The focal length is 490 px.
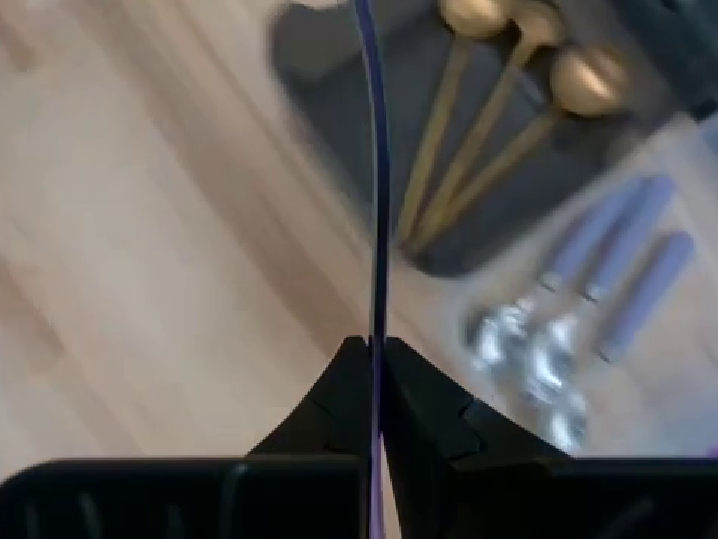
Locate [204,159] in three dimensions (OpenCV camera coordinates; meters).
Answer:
(-0.087, -0.062, 0.269)

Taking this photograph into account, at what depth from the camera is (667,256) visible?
304mm

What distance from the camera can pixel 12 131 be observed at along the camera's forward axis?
0.837ft

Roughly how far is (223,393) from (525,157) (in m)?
0.222

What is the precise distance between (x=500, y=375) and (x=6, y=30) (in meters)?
0.337

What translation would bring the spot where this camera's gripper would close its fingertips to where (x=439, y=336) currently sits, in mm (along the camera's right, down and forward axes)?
(41, 20, 174)

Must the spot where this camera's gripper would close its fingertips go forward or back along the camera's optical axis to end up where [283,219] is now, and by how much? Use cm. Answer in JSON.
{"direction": "forward", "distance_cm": 16.5}

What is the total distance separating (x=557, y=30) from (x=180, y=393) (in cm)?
29.8

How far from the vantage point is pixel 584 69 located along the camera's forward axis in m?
0.281

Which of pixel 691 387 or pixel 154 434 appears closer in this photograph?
pixel 154 434

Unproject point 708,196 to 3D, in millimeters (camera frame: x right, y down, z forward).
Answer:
(216, -45, 310)

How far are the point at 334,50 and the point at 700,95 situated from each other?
0.630 feet

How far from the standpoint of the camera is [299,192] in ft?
0.905

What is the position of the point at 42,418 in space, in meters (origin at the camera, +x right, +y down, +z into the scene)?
(-0.170, 0.080, 0.251)

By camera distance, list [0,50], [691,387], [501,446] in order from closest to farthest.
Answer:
[501,446], [0,50], [691,387]

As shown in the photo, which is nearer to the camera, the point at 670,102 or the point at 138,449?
the point at 138,449

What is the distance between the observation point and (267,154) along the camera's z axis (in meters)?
0.274

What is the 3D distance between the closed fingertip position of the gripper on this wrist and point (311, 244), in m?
0.173

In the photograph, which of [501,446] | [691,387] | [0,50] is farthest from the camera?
[691,387]

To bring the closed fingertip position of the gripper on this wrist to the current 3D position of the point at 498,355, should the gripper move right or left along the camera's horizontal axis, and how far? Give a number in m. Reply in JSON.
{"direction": "right", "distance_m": 0.075}

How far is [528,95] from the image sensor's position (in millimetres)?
293

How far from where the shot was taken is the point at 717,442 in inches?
11.95

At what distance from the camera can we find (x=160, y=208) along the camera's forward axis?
0.868 ft

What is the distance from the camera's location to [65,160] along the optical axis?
258 millimetres

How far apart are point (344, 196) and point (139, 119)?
4.83 inches

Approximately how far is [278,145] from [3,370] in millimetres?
193

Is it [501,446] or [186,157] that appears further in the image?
[186,157]
